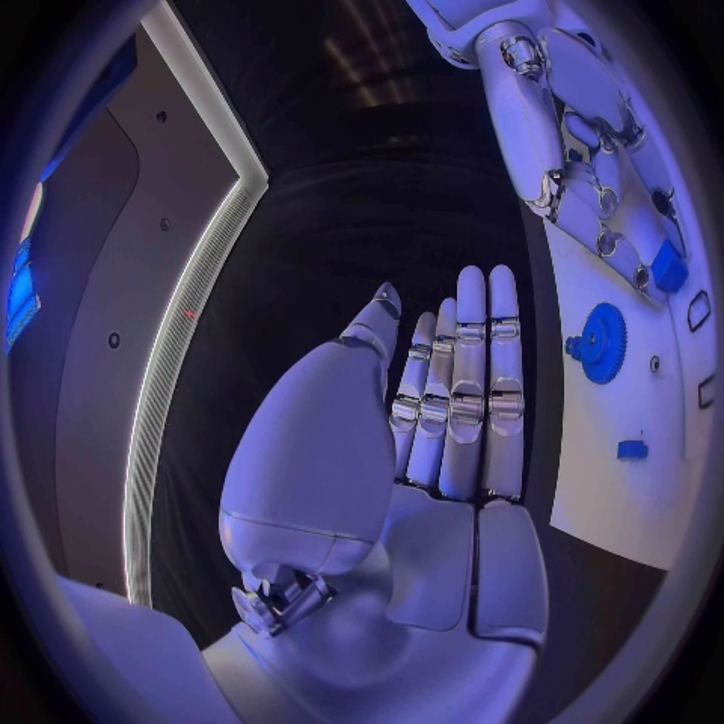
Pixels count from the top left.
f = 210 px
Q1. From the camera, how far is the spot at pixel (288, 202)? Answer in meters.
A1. around 0.984 meters

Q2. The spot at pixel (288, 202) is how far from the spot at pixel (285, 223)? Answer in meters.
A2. around 0.172 meters

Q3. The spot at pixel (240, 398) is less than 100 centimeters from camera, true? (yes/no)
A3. yes

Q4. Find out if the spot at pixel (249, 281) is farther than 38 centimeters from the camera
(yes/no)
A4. yes

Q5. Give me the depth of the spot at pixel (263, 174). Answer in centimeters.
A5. around 119.9 centimeters

